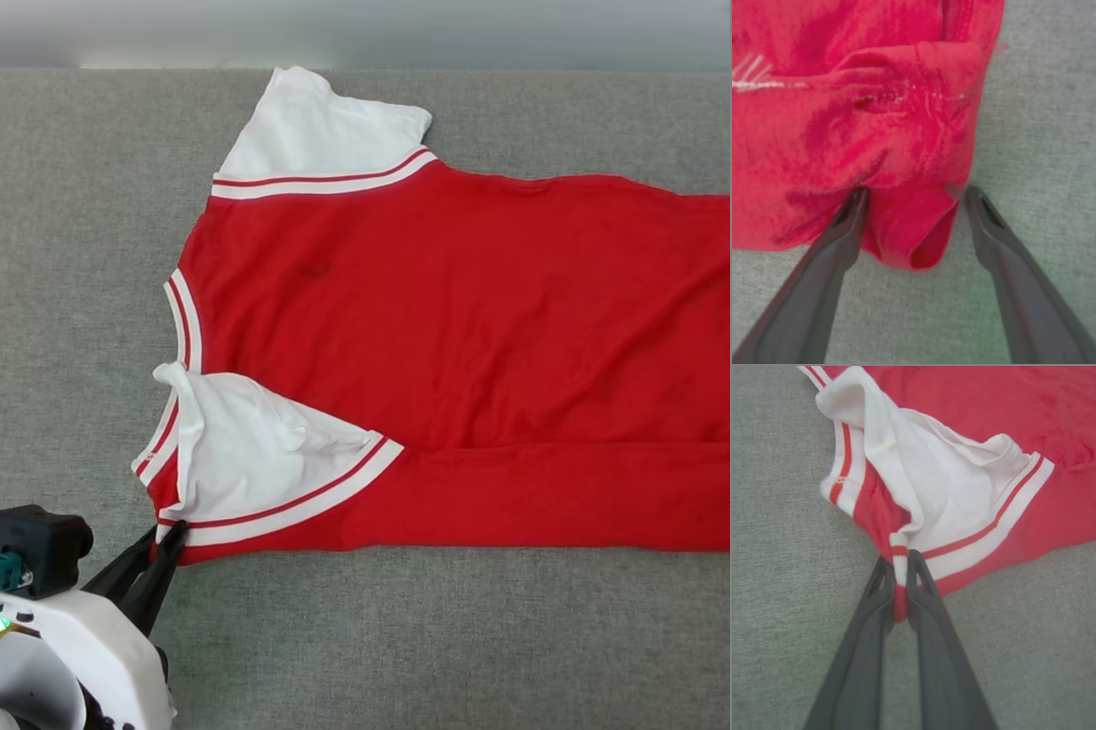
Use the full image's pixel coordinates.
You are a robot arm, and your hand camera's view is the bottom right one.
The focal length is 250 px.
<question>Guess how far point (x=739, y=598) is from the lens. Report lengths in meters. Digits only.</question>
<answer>0.129</answer>
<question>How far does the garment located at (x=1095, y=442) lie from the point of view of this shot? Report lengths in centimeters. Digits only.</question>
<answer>20.7</answer>
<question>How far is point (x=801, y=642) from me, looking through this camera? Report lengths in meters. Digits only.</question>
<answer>0.128</answer>
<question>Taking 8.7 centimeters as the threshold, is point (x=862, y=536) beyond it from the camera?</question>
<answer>yes</answer>
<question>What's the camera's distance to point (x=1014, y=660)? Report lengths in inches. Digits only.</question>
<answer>5.7</answer>
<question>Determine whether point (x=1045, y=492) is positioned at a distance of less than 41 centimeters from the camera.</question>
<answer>yes</answer>
